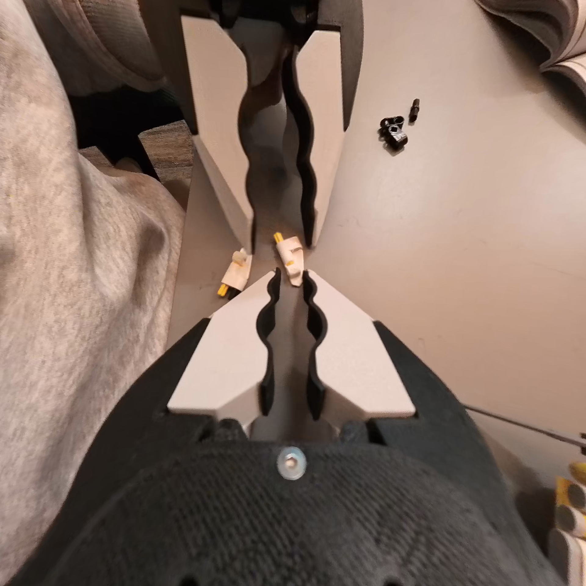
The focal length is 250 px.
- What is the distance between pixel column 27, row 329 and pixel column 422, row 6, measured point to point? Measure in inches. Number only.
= 14
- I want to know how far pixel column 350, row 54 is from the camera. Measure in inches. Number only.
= 5
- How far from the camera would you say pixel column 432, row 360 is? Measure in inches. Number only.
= 5
